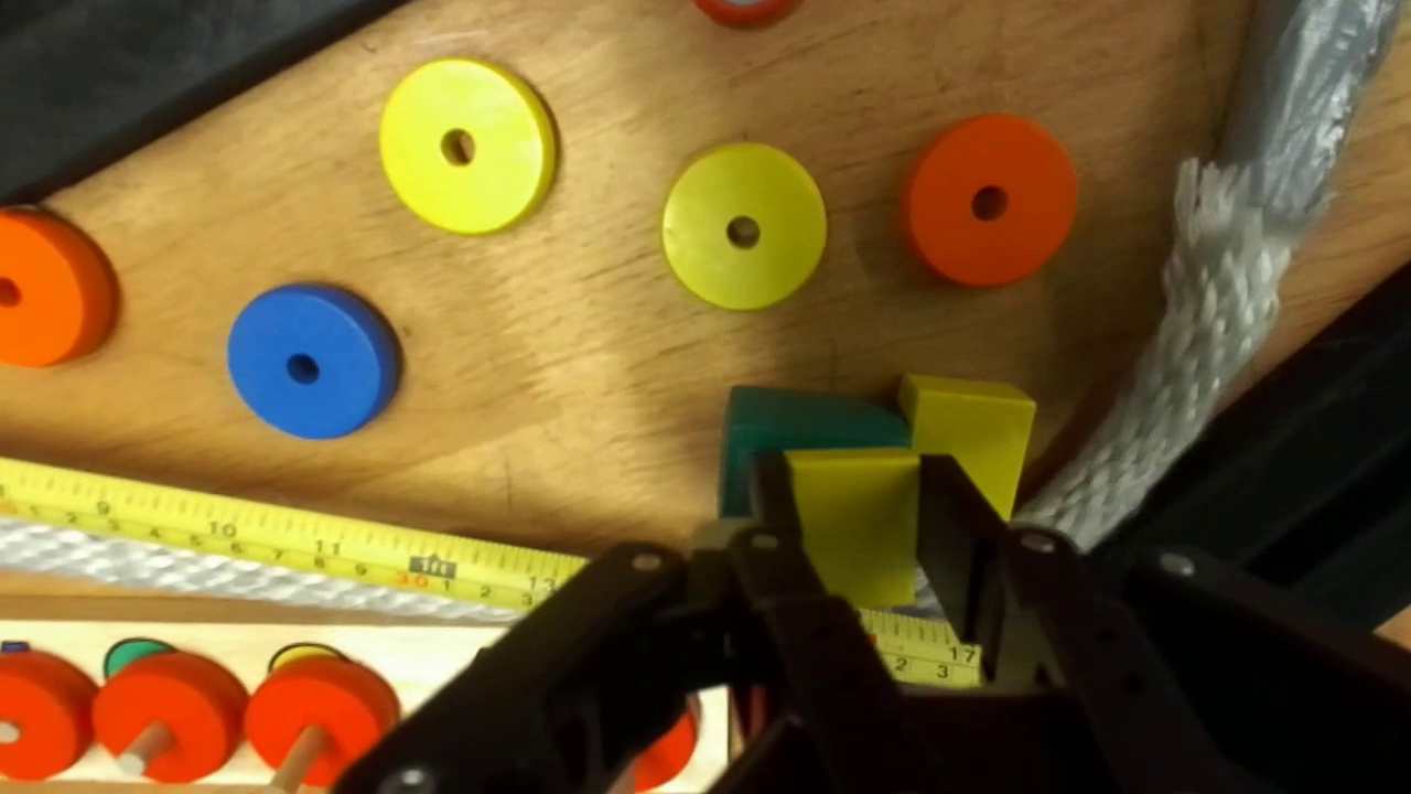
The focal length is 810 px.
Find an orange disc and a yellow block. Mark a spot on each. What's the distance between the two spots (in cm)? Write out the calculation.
Orange disc: at (992, 189), depth ≈ 17.4 cm
Yellow block: at (967, 415), depth ≈ 17.9 cm
Gap across the image ≈ 4.9 cm
Depth gap = 17.9 - 17.4 = 0.5 cm
Distance = √(gap across the image² + depth gap²) = √(4.9² + 0.5²) = 4.9 cm
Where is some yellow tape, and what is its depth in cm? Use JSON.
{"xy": [497, 575], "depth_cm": 18.9}
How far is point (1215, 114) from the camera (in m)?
0.176
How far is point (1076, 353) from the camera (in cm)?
19.4
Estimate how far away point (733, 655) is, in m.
0.121
